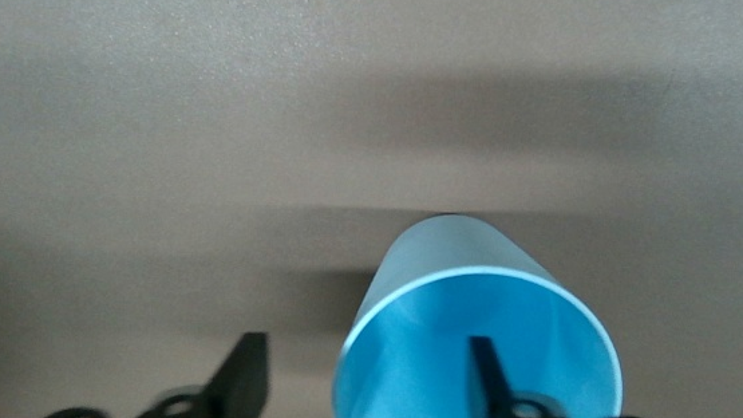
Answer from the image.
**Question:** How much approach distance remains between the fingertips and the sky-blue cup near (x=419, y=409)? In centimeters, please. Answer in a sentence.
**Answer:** Counting only the direction the gripper points, the sky-blue cup near (x=419, y=409) is ahead of the jaw tips by 1.5 centimeters.

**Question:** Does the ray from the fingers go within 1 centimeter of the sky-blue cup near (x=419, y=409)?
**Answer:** nope

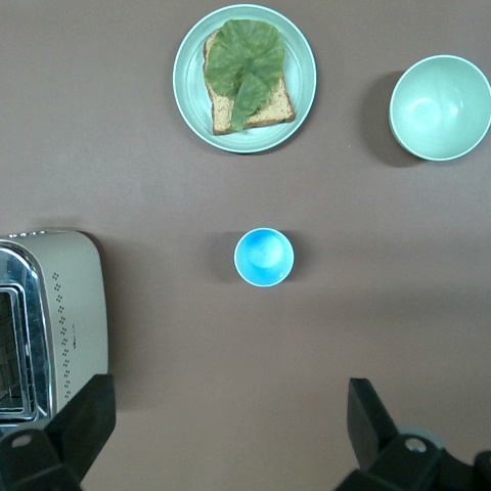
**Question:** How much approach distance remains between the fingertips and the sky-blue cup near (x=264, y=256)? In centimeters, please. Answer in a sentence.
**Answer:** Counting only the direction the gripper points, the sky-blue cup near (x=264, y=256) is ahead of the jaw tips by 43.0 centimeters.

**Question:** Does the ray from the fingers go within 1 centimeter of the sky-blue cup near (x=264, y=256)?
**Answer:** nope

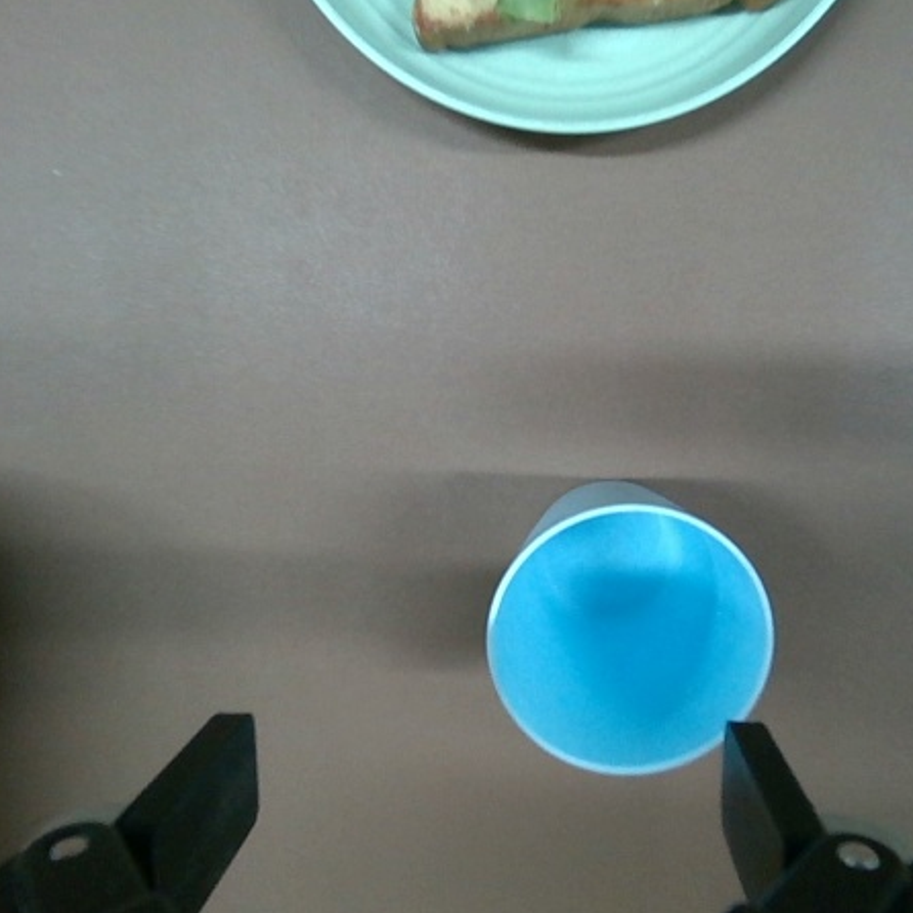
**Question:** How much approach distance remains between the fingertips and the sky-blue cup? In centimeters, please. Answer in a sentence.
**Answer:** Counting only the direction the gripper points, the sky-blue cup is ahead of the jaw tips by 12.1 centimeters.

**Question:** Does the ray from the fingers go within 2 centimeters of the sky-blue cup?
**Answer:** nope

